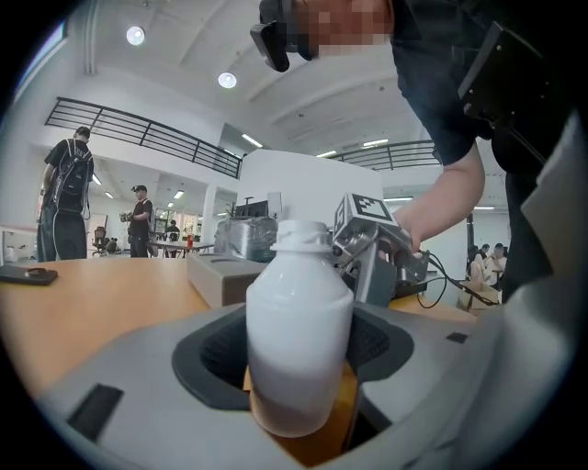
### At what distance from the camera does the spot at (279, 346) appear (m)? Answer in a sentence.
I'd estimate 0.08 meters.

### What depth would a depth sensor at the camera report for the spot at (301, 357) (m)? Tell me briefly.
About 0.08 meters.

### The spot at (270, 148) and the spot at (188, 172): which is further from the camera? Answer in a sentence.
I'd go with the spot at (270, 148).

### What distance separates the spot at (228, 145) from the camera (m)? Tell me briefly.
Approximately 7.08 meters.

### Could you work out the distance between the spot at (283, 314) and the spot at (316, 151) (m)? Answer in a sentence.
I get 10.67 meters.

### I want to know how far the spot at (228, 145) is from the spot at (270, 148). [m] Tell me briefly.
Straight line: 2.67 meters.

